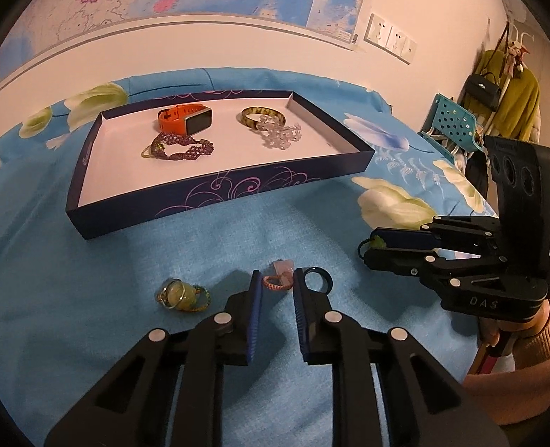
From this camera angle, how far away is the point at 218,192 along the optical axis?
0.16m

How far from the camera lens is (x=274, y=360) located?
0.10 metres

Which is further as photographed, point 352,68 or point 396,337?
point 352,68

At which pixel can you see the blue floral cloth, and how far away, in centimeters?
(98, 276), 10.4 centimeters

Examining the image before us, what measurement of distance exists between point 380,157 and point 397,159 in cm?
4.5

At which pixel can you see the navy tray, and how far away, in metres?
(215, 190), 0.154 metres

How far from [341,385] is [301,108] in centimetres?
34.5

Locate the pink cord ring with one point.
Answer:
[278, 280]

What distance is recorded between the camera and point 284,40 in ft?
1.04

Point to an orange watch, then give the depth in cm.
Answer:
(185, 119), 19.8 cm

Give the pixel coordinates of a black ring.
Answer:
(319, 280)

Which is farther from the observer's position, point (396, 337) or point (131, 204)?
point (131, 204)

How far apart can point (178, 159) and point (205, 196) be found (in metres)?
0.07

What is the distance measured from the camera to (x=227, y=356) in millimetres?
65

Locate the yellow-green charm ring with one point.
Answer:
(181, 294)

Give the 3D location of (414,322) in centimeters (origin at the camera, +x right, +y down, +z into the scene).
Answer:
(10.8, 7.7, 13.0)

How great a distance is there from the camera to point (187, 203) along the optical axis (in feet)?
0.49

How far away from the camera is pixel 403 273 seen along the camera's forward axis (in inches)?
5.01

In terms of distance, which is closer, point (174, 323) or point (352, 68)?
point (174, 323)

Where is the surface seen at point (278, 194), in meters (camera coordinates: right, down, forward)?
(0.003, -0.025, 0.187)

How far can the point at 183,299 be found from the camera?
4.21 inches

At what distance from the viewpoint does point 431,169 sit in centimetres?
31.8
